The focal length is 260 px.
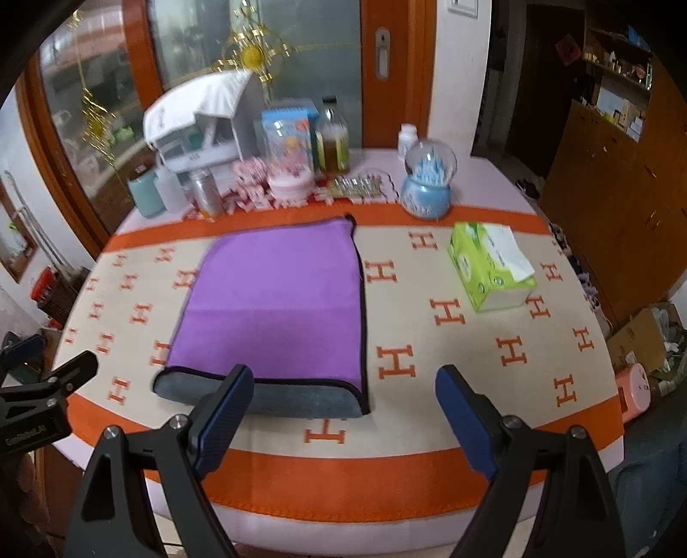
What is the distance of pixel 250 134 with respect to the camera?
573 millimetres

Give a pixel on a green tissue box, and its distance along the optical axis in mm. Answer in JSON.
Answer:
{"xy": [489, 269], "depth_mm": 326}

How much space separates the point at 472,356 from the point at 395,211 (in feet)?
1.041

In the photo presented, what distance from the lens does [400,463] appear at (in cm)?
24.6

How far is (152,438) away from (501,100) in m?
3.619

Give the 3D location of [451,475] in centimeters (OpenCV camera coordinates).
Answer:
(12.2, 20.7, 23.1)

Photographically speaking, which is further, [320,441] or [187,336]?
[187,336]

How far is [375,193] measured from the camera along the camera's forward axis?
0.540 m

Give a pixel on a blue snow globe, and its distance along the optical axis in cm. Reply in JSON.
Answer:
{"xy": [427, 180], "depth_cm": 43.5}

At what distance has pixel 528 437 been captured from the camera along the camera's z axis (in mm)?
65

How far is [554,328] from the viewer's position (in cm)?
33.0

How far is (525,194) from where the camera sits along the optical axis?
1.839 metres

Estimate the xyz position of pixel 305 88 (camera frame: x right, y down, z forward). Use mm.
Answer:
(-112, -585, 569)

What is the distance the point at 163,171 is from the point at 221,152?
156mm

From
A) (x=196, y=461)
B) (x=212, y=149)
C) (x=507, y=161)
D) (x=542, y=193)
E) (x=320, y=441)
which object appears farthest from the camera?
(x=507, y=161)

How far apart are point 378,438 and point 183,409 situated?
258mm

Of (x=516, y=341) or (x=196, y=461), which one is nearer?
(x=196, y=461)

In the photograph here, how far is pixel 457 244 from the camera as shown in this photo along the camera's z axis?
1.255 ft

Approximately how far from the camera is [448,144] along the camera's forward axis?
0.672m
